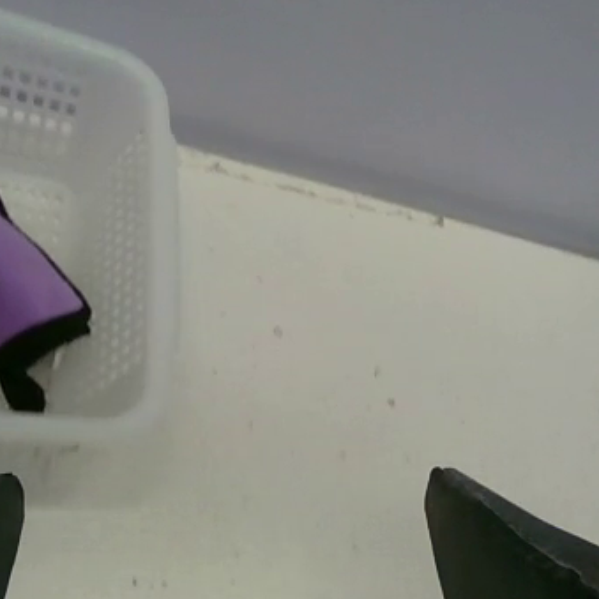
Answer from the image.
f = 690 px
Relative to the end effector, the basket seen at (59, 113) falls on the left.
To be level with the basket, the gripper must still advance 358 mm.
